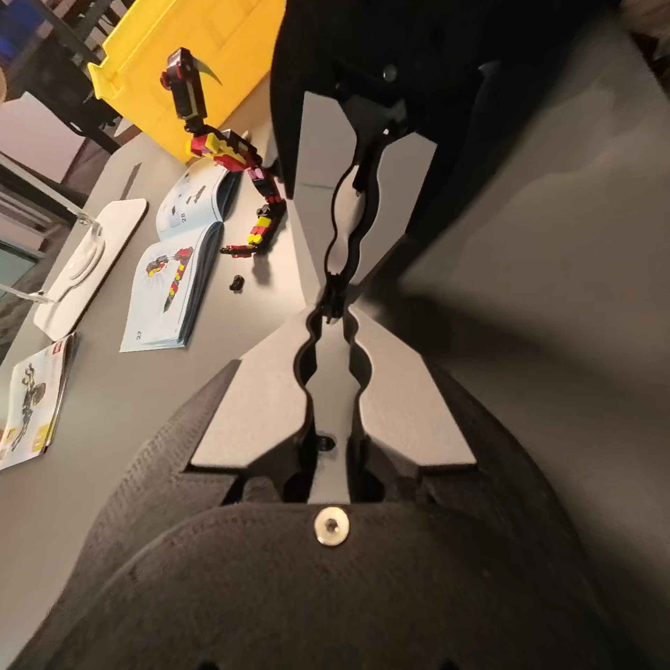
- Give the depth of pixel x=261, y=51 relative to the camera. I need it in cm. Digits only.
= 34.9
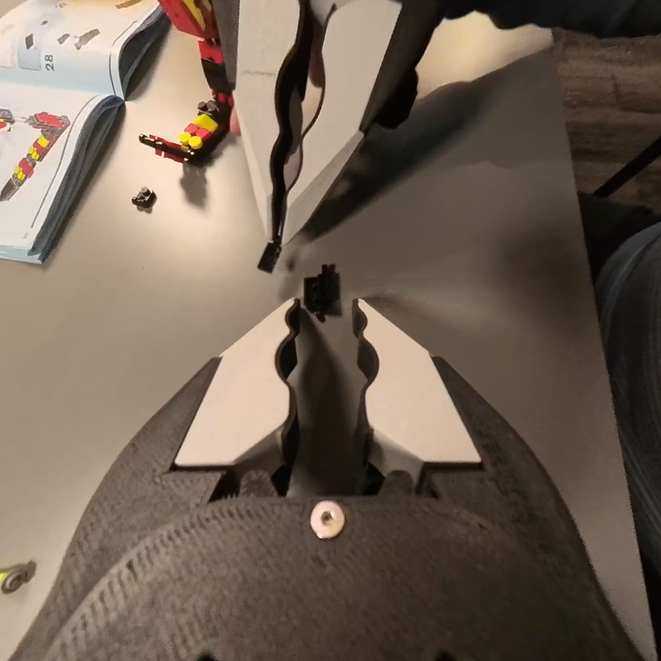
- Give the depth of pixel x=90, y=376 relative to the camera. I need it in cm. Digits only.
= 14.6
